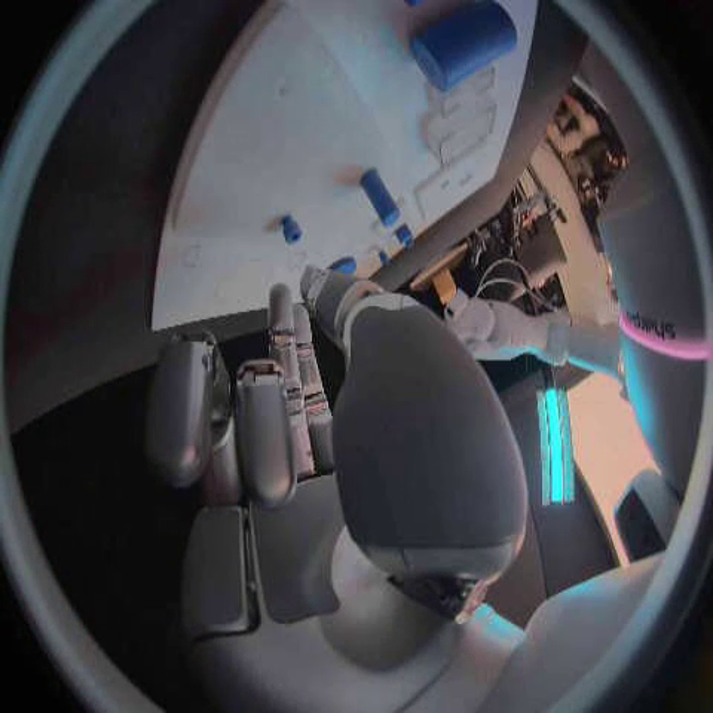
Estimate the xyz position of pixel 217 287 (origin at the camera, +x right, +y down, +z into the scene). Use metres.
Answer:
(-0.131, -0.054, 0.166)

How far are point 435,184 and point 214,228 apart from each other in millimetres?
245

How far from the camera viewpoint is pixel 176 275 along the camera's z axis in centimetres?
11.6

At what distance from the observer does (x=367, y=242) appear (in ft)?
0.890

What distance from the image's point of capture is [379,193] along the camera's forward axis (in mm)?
133

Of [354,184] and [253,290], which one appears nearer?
[354,184]

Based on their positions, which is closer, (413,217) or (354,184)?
(354,184)

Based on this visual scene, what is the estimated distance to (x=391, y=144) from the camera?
12.6 centimetres

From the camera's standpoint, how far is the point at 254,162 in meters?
0.087

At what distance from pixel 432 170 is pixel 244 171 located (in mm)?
201

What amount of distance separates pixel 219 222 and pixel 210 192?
0.080ft

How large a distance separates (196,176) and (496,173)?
0.448 m

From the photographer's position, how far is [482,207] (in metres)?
0.404

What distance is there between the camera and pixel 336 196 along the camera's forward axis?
0.154m

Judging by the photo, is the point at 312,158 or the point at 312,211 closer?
the point at 312,158

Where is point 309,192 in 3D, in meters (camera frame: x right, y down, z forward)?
(-0.033, -0.102, 0.134)

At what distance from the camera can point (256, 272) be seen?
0.615ft
